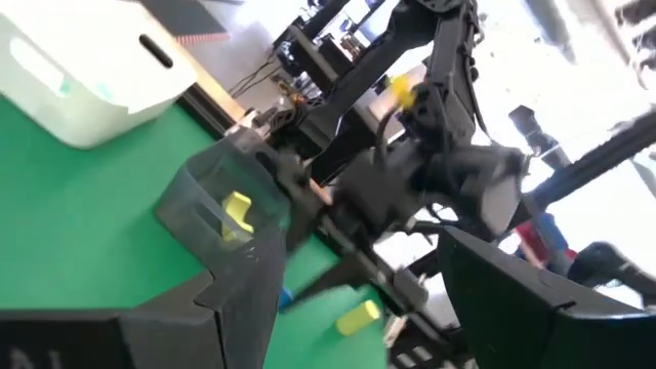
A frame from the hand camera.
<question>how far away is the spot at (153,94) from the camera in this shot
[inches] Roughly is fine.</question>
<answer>~16 inches</answer>
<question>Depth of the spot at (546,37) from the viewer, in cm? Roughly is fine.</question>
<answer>~359 centimeters</answer>
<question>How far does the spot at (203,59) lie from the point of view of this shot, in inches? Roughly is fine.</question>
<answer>~100 inches</answer>
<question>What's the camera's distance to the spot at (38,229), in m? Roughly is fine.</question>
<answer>~0.28 meters</answer>
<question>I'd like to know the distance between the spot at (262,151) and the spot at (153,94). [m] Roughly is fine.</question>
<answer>~0.17 meters</answer>
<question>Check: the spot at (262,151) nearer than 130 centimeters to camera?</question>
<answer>Yes</answer>
